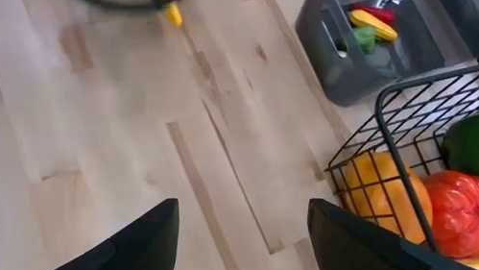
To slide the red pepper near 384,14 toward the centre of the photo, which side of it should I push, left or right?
Right.
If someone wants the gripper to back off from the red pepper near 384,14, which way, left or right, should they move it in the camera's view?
Left.
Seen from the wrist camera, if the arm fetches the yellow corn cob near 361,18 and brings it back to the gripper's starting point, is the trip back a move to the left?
Yes.
